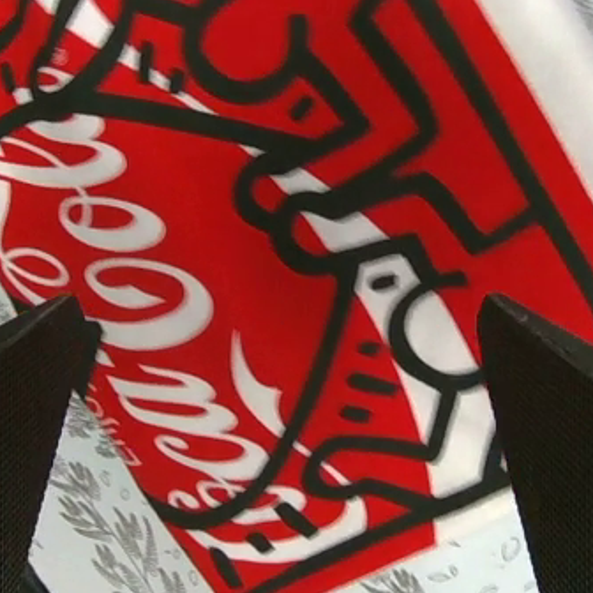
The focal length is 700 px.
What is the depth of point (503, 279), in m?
0.22
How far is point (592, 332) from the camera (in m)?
0.22
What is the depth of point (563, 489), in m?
0.10
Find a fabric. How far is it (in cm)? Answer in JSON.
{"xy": [290, 106], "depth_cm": 22.0}
